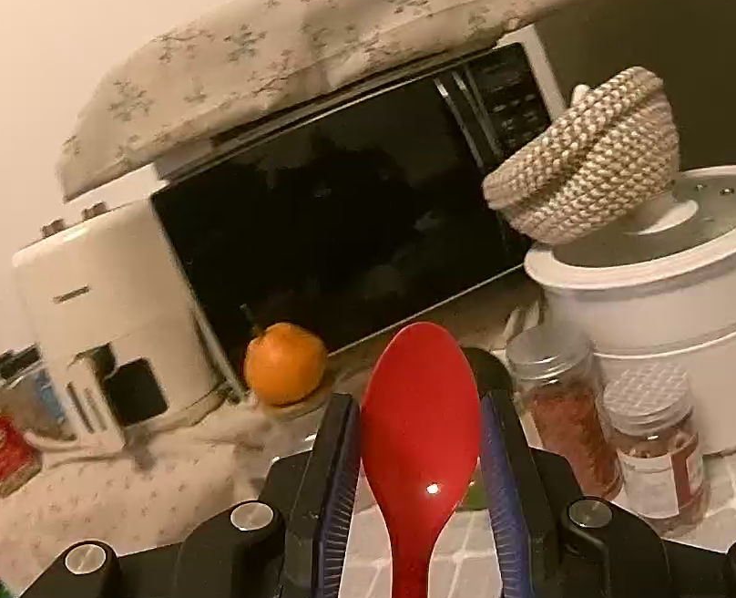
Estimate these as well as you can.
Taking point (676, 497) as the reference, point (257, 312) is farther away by 28 cm.
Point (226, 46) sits 51 cm from the camera.
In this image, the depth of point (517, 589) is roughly 7 cm.
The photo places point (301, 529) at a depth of 8 cm.
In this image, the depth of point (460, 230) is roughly 60 cm.
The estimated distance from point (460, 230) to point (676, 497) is 37 cm.
